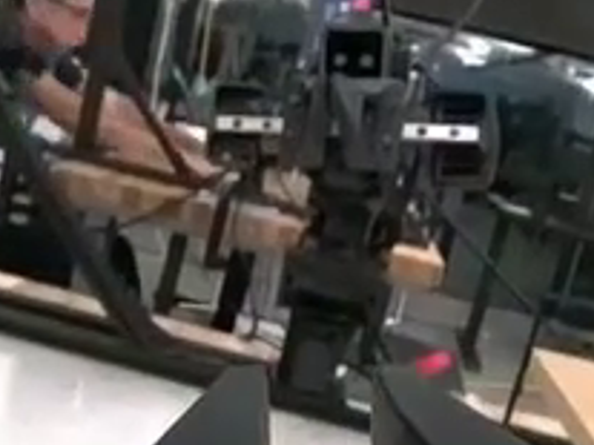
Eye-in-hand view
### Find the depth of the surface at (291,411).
30.3 inches

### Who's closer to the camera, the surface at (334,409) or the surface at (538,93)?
The surface at (334,409)

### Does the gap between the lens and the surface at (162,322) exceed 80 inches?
No

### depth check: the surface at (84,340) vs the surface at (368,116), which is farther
The surface at (84,340)

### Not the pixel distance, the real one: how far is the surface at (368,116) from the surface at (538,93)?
165.4 inches

